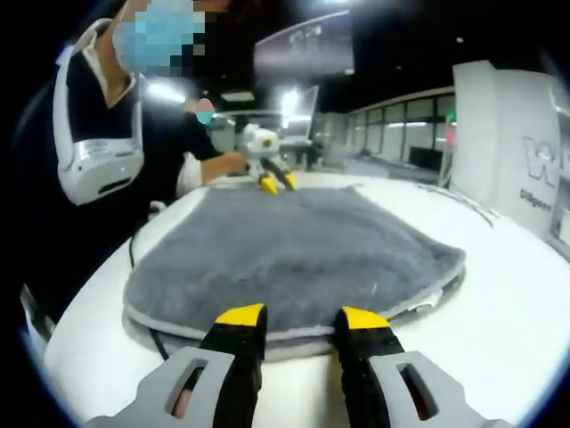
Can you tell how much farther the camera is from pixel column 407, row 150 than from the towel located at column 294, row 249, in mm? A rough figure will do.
3284 millimetres.

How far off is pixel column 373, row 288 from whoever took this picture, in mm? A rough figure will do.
138 millimetres.

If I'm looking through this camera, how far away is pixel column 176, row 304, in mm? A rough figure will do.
111 millimetres.

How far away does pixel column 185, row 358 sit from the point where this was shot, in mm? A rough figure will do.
51 millimetres.

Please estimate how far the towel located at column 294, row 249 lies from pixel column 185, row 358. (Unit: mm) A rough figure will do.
147 millimetres.

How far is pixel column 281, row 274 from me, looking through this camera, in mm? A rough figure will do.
154 millimetres.

